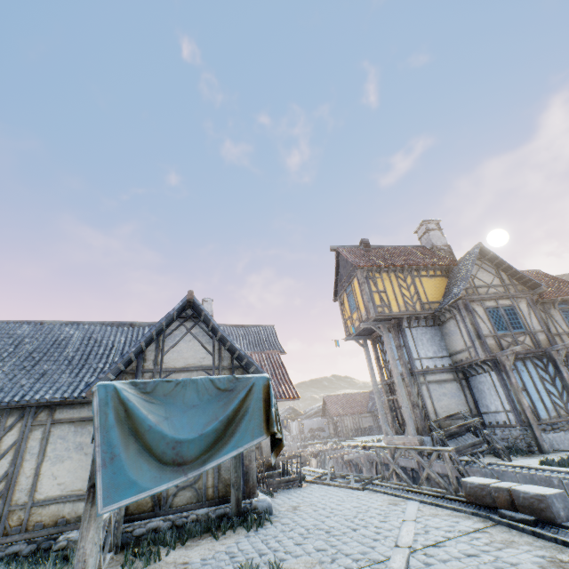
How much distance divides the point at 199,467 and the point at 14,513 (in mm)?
5666

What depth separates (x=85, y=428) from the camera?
780 centimetres

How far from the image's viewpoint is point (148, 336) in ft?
28.0

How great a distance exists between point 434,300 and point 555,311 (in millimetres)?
6703

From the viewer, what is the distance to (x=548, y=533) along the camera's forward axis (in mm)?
4547

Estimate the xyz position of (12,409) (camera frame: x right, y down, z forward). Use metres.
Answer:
(-7.18, 3.29, 7.49)

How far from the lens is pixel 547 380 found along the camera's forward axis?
43.6ft

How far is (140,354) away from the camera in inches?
349

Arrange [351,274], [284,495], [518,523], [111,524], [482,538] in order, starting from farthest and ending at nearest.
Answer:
[351,274], [284,495], [111,524], [518,523], [482,538]

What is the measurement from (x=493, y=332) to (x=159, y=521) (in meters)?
15.6

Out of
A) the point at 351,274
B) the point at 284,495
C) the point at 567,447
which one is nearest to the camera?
the point at 284,495

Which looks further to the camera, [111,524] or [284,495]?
[284,495]

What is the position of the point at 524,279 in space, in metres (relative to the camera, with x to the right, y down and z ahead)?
(12.84, -0.26, 15.25)

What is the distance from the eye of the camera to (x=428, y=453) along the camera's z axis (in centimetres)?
1309

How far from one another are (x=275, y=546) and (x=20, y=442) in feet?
22.4

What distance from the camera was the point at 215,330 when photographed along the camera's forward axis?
9.52 metres

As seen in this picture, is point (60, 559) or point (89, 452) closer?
point (60, 559)

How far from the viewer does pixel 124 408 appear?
16.0ft

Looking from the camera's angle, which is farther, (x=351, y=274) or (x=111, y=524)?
(x=351, y=274)

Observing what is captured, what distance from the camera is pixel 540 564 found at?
3.90 m

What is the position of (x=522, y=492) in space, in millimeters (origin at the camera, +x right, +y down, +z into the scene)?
(4402, 3859, 5266)

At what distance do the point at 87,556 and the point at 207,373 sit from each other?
520 centimetres

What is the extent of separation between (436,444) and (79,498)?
13.2 metres
